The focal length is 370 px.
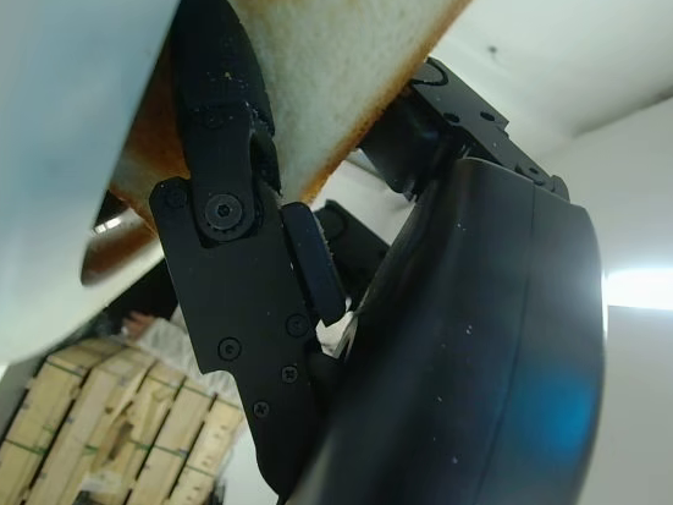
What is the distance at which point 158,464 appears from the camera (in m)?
3.46

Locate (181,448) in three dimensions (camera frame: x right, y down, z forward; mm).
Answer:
(-1477, 1860, 3562)

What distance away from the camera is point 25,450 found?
2.85 meters

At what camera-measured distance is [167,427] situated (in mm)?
3529

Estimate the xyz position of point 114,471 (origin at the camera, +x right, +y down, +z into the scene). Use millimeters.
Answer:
(-1956, 1923, 3281)

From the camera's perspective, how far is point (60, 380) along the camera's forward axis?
3.02 meters

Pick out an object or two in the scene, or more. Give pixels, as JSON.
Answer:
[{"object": "toast", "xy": [331, 53]}]

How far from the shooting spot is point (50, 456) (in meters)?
2.94

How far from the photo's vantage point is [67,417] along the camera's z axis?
10.011 feet

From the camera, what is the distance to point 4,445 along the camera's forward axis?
9.188ft

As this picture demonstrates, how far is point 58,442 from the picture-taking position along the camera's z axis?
9.772ft
